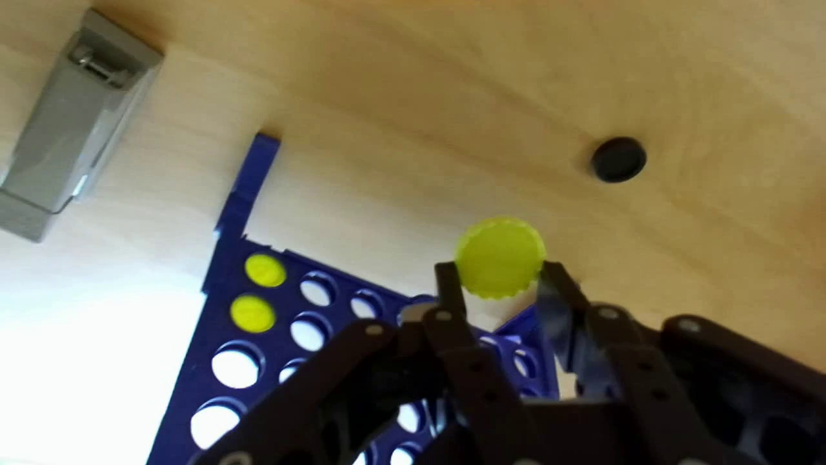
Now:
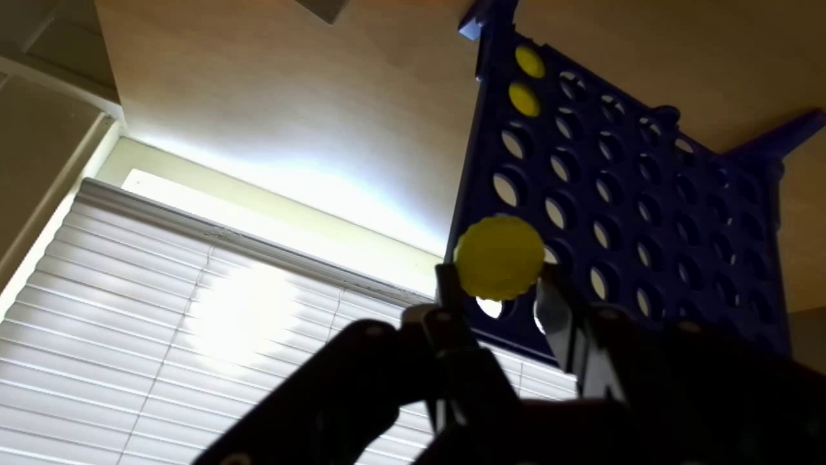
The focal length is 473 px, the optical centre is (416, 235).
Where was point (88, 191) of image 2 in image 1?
out of view
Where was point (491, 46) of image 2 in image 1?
[217, 260]
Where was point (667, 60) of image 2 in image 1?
[427, 246]
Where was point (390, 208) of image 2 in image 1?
hidden
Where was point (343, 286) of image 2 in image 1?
out of view
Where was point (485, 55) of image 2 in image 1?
[213, 268]
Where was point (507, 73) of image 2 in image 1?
[233, 288]
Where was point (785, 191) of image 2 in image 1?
hidden
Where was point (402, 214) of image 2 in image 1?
hidden
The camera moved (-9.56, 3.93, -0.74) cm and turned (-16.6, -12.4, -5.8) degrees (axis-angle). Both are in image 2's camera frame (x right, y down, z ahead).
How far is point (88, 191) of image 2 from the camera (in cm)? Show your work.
Match in image 1: out of view, so can't triangulate
Depth ~ 60.9 cm
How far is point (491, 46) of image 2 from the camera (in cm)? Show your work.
Match in image 1: (217, 260)
Lens distortion: small
Without the rotation = (217, 260) rotated by (16.6, 12.4, 5.8) degrees = (331, 109)
Shift in x = 331 - 491 = -160 px
Pixels from centre = 331 - 416 = -85 px
Depth = (focal length * move right - pixels from centre * move ahead) / shift = (473 * (-9.56) - (-85) * (-0.74)) / (-160) = (-4521.88 - 62.9) / (-160) = -4584.78 / (-160) = 28.7 cm
